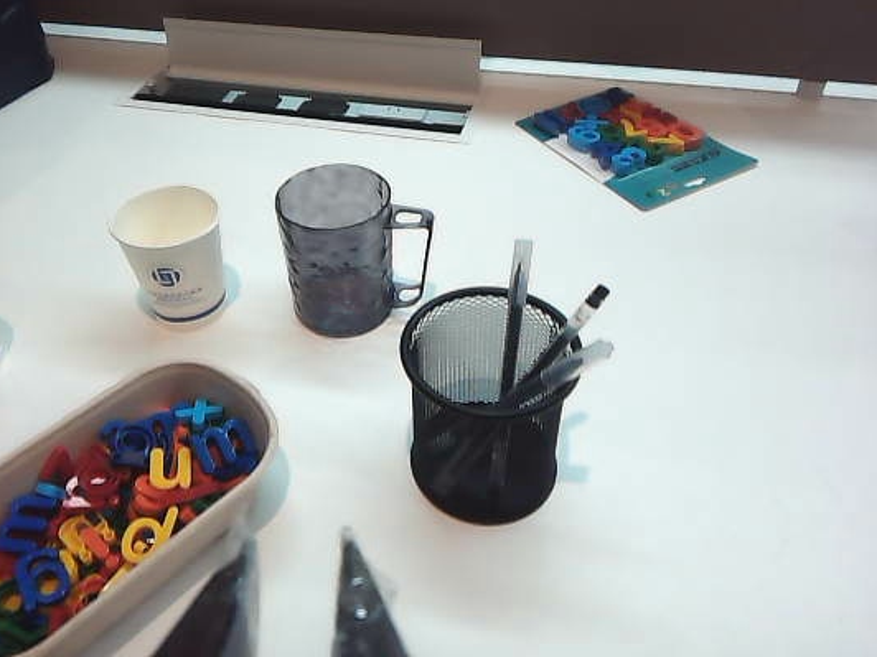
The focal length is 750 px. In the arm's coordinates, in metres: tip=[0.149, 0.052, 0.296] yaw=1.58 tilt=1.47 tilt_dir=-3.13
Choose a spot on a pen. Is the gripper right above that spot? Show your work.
Pen: pixel (572, 333)
Spot straight below the gripper: below the picture
Gap right in the picture ~ 0.097 m
Gap up in the picture ~ 0.223 m
Picture right, in the arm's axes = (cos(yaw), sin(yaw)) = (cos(1.58), sin(1.58)) = (-0.009, 1.000)
Picture up, in the arm's axes = (-sin(yaw), cos(yaw)) = (-1.000, -0.009)
Move = gap right * picture right + gap up * picture up = 0.097 * (-0.009, 1.000) + 0.223 * (-1.000, -0.009) = (-0.224, 0.095) m
Target = tip + move = (0.149, 0.052) + (-0.224, 0.095) = (-0.075, 0.147) m
Length of the move = sqrt((-0.224)**2 + 0.095**2) = 0.243 m
Lined up (within 0.02 m)? 0.243 >= 0.02, so no
